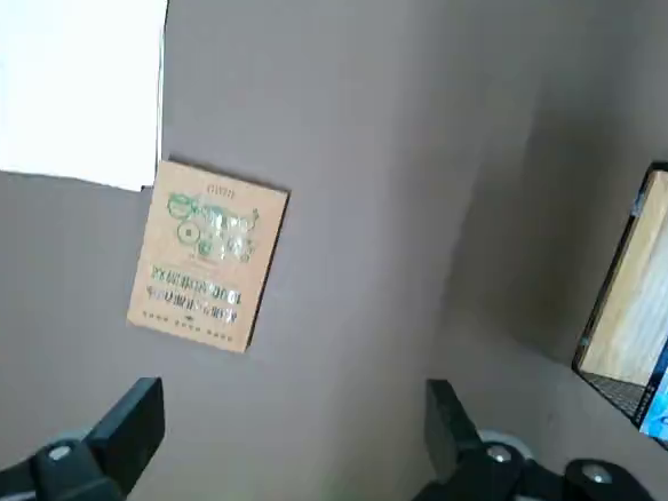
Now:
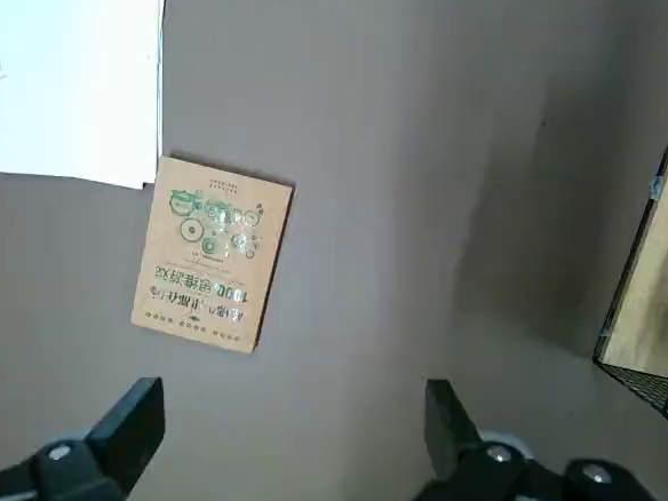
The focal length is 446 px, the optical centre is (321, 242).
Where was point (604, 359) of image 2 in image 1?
[582, 367]
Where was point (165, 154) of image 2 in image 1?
[164, 159]
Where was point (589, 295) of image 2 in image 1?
[570, 305]
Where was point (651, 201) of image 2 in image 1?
[632, 218]
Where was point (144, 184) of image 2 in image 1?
[143, 187]
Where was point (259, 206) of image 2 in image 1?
[254, 211]
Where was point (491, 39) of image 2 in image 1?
[484, 56]
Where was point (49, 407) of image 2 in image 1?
[45, 400]
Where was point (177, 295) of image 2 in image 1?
[173, 295]
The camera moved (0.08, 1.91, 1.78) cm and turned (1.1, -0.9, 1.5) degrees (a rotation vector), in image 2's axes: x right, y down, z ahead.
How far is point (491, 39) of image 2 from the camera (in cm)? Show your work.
In image 1: (484, 56)
Lens distortion: small
With the camera's turn undone = (484, 56) rotated by (-1.1, 0.9, -1.5) degrees = (486, 61)
Shift in y = 61 - 39 = 22 px
Pixels from centre = 61 - 242 = -181 px
Depth = (focal length * move down - pixels from centre * move ahead) / shift = (446 * 1.91 - (-181) * 1.78) / 22 = (851.86 - (-322.18)) / 22 = 1174.04 / 22 = 53.4 cm
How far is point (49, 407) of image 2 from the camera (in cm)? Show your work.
In image 1: (45, 400)
Lens distortion: small
With the camera's turn undone = (45, 400) rotated by (-1.1, 0.9, -1.5) degrees = (57, 415)
Shift in x = 57 - 49 = 8 px, too small to triangulate
Estimated depth: about 63.8 cm
